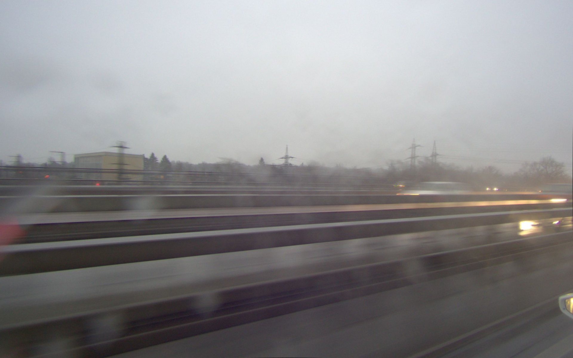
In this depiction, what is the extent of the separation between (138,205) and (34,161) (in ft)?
3.22

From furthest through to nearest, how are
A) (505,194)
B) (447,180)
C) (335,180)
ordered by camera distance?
(335,180) > (447,180) > (505,194)

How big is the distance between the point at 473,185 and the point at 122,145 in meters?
55.4

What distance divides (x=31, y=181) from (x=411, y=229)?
4142mm

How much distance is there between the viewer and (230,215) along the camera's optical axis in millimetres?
4244

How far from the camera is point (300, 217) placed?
484cm

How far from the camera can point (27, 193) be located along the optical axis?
2800 mm

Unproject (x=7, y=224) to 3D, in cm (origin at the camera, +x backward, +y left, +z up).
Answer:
(-306, 292, -43)

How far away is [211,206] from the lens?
3694 millimetres

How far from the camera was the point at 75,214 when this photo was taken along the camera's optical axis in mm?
3140

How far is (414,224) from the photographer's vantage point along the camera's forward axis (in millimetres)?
3622

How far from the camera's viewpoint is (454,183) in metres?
17.0

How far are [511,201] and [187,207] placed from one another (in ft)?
29.4

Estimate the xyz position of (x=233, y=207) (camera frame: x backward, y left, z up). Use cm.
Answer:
(-393, 74, -34)

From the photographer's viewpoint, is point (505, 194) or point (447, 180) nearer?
point (505, 194)

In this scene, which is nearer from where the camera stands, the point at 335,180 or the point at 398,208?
the point at 398,208

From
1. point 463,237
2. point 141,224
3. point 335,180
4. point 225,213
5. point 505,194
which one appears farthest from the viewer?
point 335,180

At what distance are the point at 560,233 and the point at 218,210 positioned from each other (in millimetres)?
5915

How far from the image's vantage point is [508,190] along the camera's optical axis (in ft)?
25.0

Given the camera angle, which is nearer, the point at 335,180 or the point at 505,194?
the point at 505,194

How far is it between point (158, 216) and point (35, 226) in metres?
1.20

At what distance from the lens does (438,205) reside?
22.2ft

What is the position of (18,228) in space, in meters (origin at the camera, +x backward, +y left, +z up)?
(-3.08, 2.84, -0.47)
